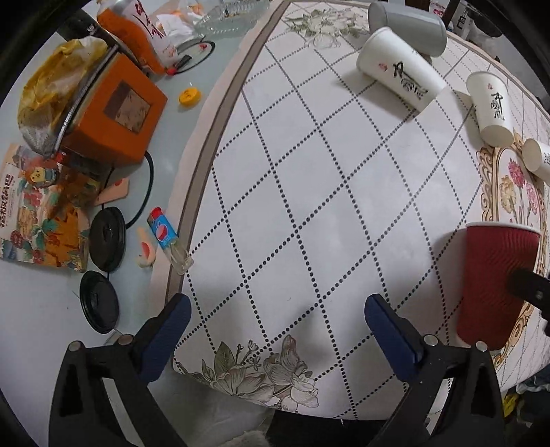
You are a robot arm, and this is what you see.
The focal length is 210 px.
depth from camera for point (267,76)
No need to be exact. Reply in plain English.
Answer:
Approximately 21 cm.
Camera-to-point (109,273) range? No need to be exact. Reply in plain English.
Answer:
23 cm.
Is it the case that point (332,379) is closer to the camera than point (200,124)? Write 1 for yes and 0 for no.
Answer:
1
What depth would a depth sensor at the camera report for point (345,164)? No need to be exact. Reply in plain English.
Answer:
Close to 18 cm.
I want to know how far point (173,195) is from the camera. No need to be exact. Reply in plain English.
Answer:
Depth: 22 cm.
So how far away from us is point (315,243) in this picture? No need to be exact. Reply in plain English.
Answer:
I'd estimate 18 cm.
